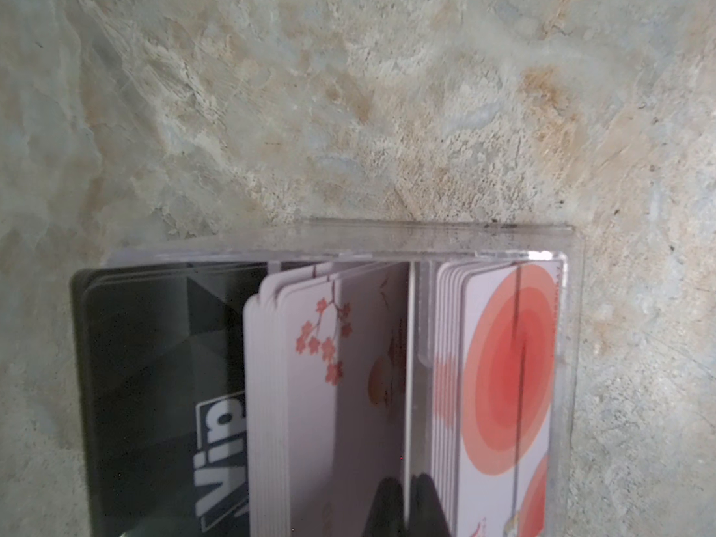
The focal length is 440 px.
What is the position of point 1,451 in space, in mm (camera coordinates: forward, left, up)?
(188, 135, -65)

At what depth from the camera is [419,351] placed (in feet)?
0.33

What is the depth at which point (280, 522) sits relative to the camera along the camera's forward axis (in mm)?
91

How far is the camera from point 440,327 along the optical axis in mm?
97

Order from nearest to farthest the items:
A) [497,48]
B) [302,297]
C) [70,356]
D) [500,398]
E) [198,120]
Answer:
1. [302,297]
2. [500,398]
3. [497,48]
4. [198,120]
5. [70,356]

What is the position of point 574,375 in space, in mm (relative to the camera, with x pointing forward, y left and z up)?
(141, -73, -34)

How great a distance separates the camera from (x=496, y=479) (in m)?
0.11

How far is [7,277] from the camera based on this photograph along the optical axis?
0.17 meters

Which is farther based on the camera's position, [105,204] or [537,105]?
[105,204]

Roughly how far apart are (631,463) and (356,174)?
132mm

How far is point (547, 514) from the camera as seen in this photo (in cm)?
14.6

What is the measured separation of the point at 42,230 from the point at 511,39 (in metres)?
0.17

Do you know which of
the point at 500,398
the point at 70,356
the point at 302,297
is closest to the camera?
the point at 302,297

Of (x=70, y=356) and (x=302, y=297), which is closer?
(x=302, y=297)

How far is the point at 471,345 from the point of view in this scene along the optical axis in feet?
0.33

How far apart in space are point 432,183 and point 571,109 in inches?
1.93

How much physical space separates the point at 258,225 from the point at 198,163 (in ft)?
0.09

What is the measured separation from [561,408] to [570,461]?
0.064 ft

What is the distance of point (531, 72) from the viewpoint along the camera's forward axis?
130 mm

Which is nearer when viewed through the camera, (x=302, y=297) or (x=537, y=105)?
(x=302, y=297)

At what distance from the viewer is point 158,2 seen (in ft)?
0.49

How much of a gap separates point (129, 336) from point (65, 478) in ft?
0.42

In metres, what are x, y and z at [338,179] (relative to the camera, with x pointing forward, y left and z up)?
(0.147, 0.006, 0.028)
